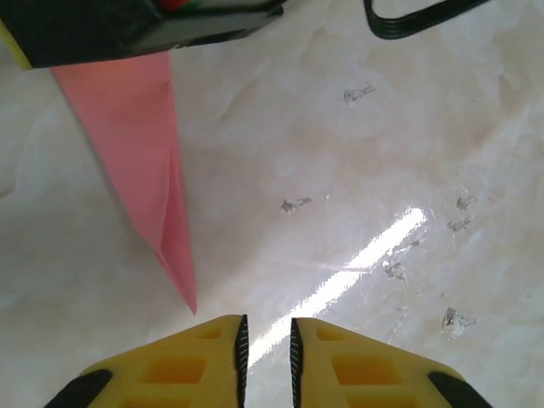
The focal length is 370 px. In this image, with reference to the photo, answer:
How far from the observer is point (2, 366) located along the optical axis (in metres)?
0.13

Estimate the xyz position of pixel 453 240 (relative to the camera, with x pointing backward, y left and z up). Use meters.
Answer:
(-0.169, -0.083, -0.017)

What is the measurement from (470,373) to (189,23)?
0.633ft

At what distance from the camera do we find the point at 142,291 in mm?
141

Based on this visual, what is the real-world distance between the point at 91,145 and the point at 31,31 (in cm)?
5.2

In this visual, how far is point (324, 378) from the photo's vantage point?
0.205 feet

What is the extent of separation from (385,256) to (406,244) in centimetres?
1.1

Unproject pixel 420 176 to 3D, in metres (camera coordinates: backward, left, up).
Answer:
(-0.164, -0.066, 0.012)

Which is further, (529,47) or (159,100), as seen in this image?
(529,47)

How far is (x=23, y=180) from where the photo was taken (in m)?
0.13

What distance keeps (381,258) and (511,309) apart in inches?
2.97

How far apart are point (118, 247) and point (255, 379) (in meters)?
0.08

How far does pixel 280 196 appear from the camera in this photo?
5.94 inches

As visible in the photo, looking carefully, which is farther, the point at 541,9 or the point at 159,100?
the point at 541,9

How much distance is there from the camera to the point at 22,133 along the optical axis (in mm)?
130

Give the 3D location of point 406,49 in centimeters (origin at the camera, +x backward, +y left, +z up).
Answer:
(-15.9, -5.9, 6.7)

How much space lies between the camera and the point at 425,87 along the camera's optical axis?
162 mm

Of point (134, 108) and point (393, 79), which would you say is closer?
point (134, 108)

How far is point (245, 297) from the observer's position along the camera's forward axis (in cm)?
15.0

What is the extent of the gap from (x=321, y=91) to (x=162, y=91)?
6.4 cm

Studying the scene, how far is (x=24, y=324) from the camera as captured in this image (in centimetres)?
13.3
